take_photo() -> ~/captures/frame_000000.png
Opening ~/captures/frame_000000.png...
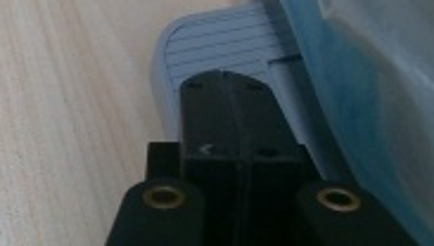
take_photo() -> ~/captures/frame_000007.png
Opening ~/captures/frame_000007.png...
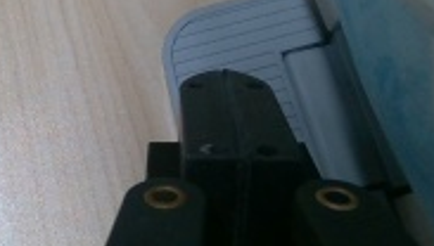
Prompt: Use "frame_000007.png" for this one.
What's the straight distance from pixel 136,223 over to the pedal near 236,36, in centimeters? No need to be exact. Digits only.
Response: 5

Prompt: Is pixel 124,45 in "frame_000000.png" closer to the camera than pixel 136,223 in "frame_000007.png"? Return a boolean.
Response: false

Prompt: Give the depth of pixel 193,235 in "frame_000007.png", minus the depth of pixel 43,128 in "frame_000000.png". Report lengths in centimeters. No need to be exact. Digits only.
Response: -7

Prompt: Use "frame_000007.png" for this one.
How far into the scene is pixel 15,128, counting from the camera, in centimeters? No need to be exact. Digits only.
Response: 12

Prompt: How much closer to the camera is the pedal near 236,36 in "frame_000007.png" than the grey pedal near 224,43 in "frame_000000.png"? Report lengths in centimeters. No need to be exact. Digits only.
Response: 2

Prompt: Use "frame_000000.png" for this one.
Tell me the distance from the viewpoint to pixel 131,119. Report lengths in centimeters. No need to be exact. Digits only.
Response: 14

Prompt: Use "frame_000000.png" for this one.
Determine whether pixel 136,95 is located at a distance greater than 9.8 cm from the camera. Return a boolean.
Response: true

